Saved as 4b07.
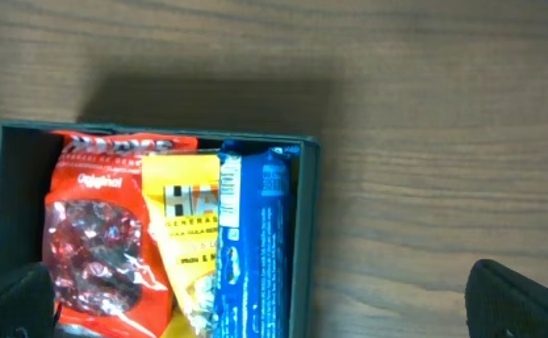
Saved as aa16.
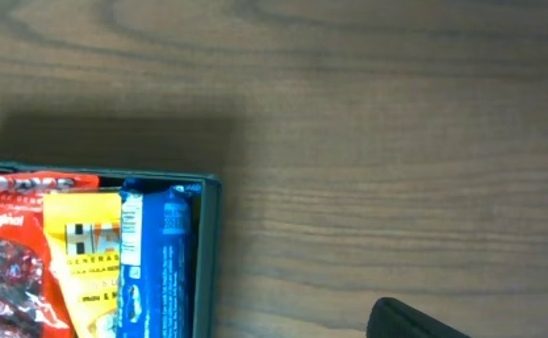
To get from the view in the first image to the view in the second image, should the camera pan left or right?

Right.

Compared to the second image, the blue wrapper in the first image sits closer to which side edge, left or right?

Right.

